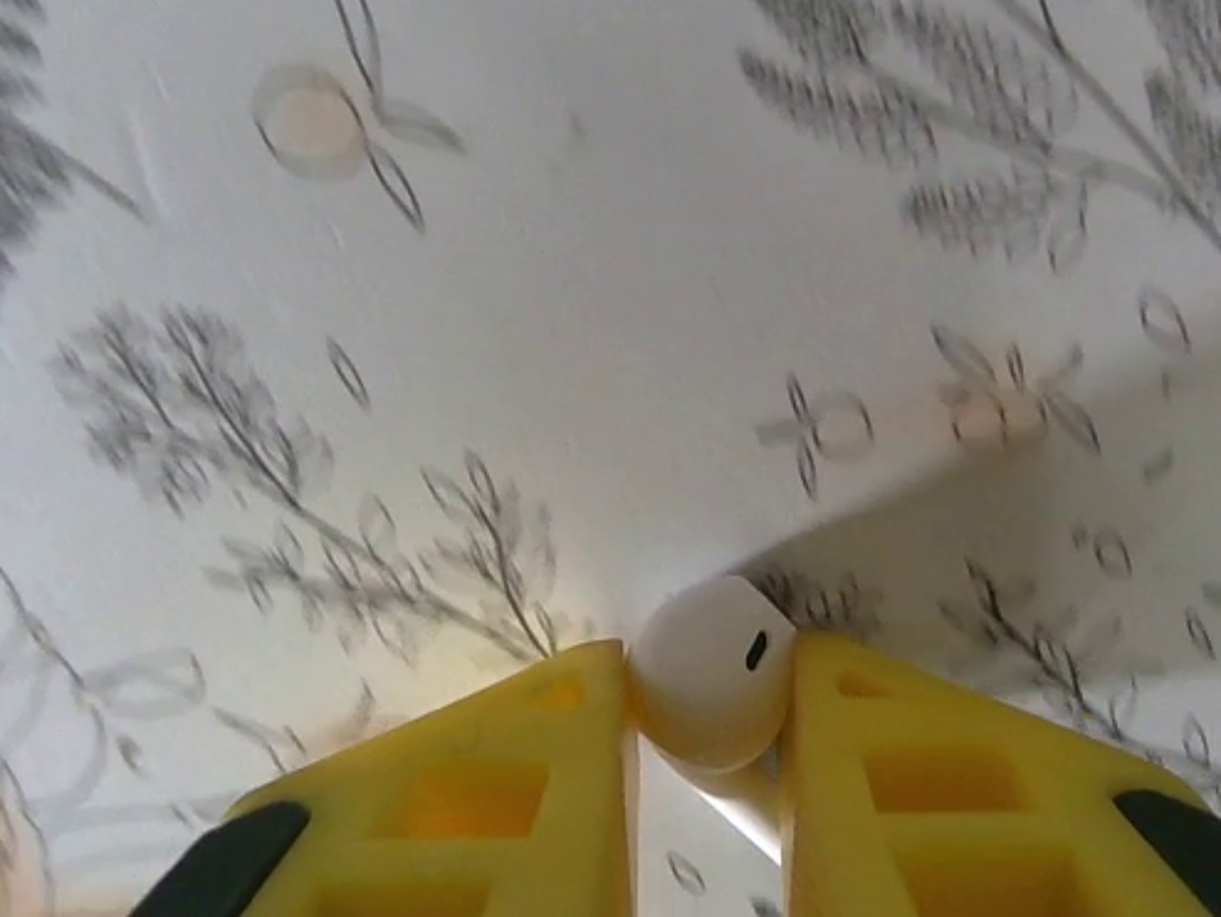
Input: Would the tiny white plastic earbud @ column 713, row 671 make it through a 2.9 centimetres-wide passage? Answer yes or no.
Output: yes
